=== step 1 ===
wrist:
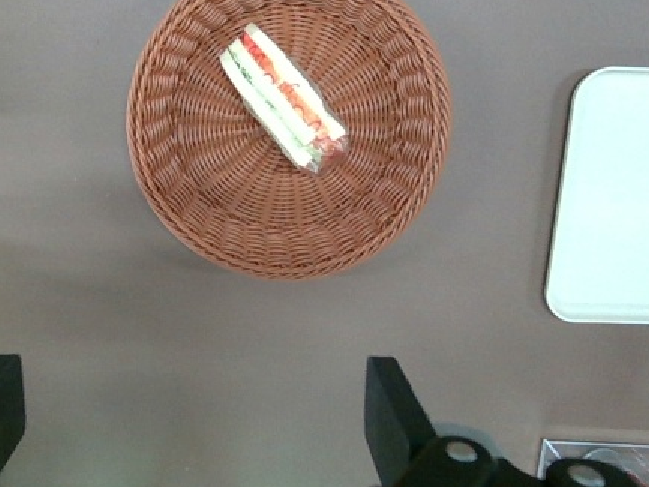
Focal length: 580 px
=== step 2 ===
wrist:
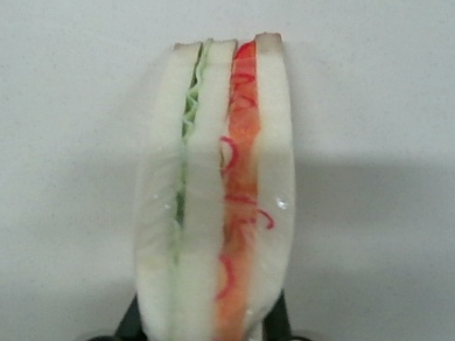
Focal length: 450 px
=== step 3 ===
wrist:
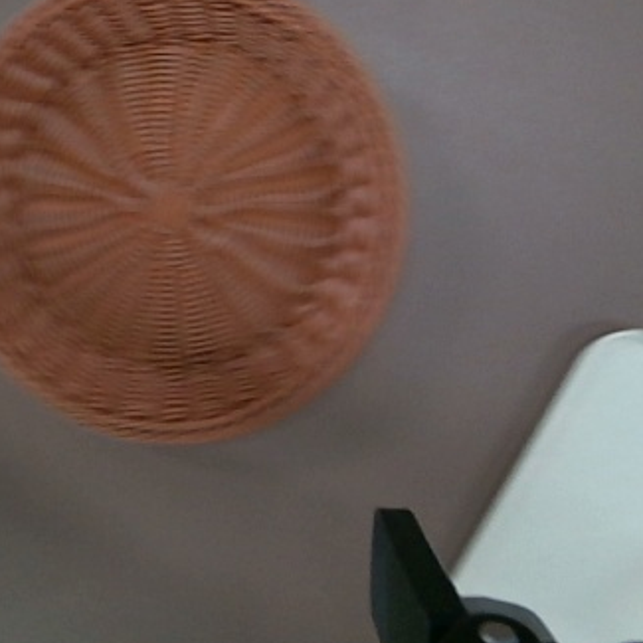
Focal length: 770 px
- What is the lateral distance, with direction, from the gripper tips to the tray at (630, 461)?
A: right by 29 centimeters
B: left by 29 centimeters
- A
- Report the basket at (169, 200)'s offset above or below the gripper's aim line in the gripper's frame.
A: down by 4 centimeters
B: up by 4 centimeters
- B
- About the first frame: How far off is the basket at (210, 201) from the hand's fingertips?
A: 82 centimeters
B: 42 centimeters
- B
